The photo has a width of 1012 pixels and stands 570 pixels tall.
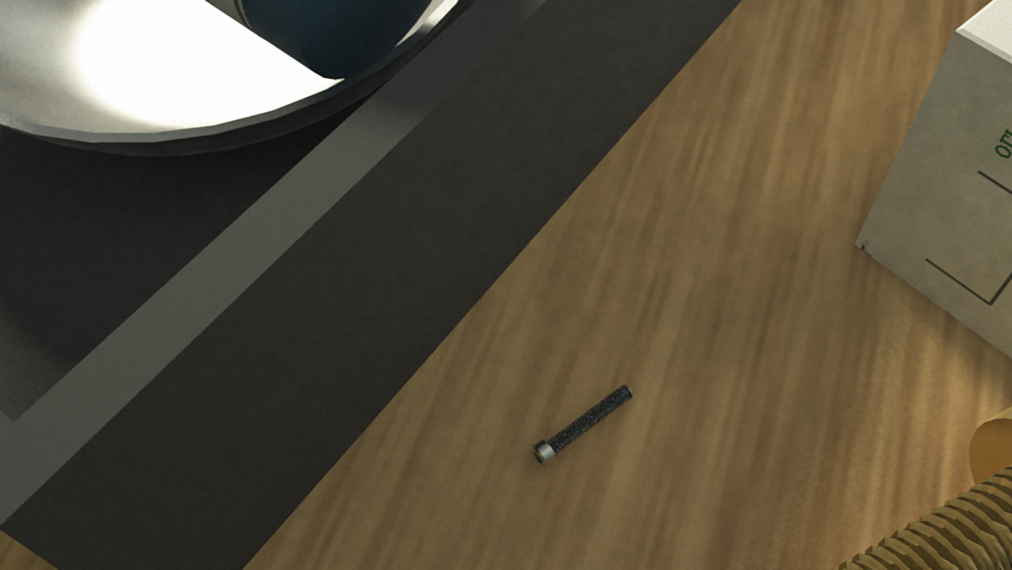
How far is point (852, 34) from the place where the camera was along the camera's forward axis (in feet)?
0.94

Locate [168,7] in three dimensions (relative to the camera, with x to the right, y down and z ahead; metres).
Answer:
(-0.107, -0.088, 0.295)

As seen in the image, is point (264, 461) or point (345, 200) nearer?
point (345, 200)

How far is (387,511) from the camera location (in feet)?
0.69

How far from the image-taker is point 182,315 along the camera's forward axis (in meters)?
0.15

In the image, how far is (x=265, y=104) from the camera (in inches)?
10.63

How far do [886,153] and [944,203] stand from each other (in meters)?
0.05

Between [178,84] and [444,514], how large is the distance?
0.15m

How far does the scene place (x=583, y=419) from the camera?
0.705 feet

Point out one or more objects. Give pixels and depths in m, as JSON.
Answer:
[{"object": "bolt", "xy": [579, 427], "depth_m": 0.213}]

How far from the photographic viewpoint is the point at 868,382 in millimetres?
222

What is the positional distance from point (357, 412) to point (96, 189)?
0.11m

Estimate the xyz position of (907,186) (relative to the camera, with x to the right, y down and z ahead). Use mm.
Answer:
(94, -23, 218)

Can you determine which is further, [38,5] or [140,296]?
[38,5]

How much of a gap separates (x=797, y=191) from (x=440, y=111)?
12.2cm

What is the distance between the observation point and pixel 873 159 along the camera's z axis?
0.26 meters

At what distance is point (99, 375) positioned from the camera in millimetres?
145

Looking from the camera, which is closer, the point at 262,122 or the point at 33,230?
the point at 262,122
